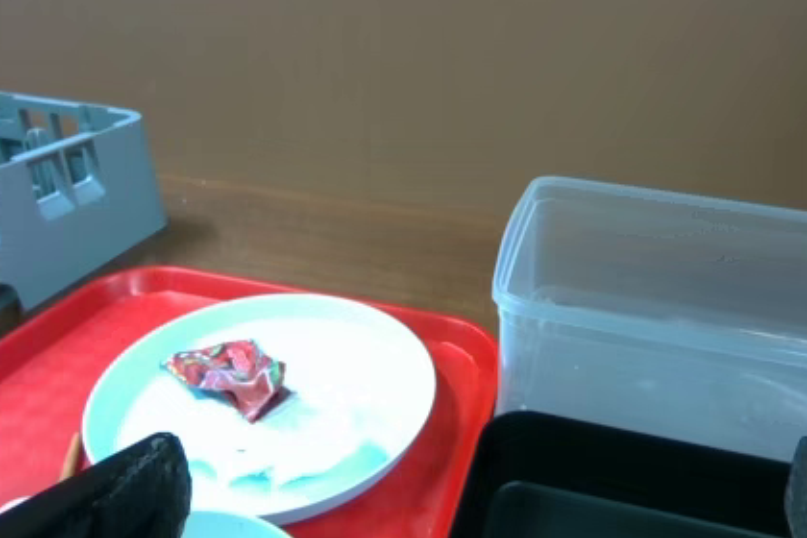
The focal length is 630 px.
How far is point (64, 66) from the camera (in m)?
0.655
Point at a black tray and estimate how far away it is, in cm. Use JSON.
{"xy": [598, 504], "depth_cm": 31.9}
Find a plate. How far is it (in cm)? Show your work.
Location: (337, 433)
Opposite edges: (105, 374), (417, 430)
Size in pixels = √((417 - 105)² + (430 - 374)²) = 317 px
Actual size ≈ 17.9 cm
Depth = focal length · actual size / size in pixels = 630 · 17.9 / 317 = 35.6 cm
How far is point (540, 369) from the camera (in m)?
0.315
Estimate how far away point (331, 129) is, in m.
0.632
